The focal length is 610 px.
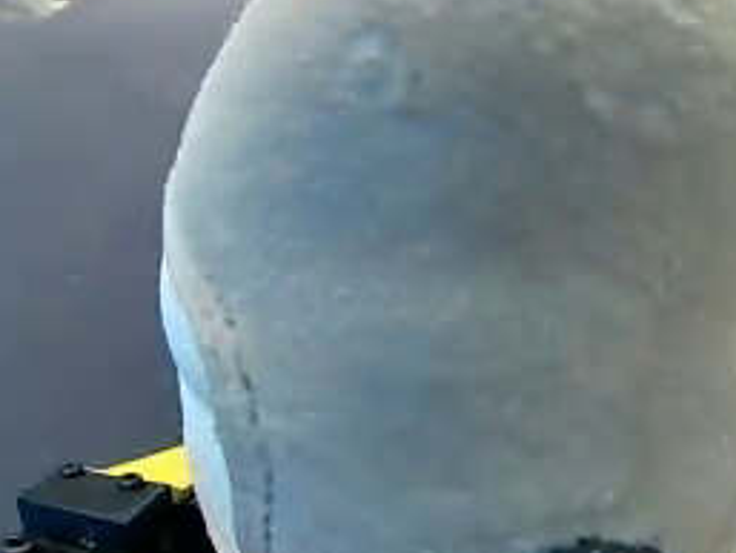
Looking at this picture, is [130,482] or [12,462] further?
[12,462]

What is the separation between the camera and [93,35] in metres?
0.44

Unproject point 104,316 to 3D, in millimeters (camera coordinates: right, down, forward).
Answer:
(-86, 14, 182)

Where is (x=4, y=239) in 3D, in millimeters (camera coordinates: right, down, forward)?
(-151, -11, 216)

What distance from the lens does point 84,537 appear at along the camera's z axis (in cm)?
7.2

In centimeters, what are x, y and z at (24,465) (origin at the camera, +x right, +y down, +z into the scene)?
(-9.3, 5.1, 13.6)

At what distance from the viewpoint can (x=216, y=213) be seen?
2.24 inches

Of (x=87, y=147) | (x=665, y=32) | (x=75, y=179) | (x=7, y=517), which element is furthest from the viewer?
(x=87, y=147)

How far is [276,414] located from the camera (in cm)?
5.5

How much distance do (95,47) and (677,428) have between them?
1.557 ft

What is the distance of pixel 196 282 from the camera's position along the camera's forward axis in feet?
0.19

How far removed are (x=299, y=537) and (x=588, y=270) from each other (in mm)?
38

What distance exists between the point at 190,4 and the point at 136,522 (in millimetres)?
532

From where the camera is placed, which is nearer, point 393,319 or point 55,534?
point 393,319

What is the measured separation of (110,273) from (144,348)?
0.137 ft

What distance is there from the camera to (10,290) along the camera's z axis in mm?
191

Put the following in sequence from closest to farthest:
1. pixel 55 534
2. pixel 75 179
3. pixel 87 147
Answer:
pixel 55 534, pixel 75 179, pixel 87 147

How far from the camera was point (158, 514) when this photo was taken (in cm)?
8.0

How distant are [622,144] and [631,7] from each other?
12 millimetres

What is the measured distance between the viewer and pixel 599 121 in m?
0.05

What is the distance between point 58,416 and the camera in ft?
0.49

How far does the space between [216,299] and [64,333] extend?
0.477ft

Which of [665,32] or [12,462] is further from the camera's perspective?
[12,462]
